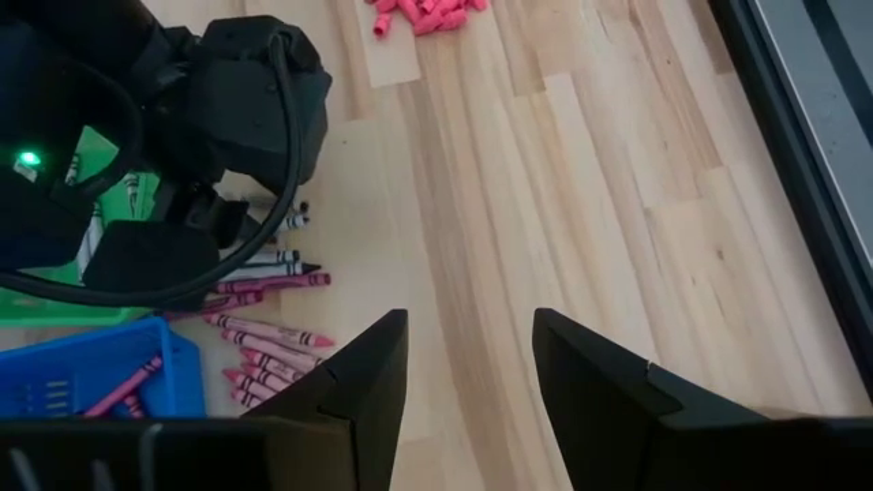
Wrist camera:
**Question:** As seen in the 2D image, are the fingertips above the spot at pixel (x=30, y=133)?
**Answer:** no

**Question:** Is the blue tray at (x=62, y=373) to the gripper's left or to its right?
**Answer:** left

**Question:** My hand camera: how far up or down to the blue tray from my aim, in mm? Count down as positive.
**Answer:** 126

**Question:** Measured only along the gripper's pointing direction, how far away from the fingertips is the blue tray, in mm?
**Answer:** 150

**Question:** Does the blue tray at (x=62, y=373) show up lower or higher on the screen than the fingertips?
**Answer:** lower

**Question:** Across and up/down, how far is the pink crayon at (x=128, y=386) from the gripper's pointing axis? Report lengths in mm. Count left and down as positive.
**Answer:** [212, 132]

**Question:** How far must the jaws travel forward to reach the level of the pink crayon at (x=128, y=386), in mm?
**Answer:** 143

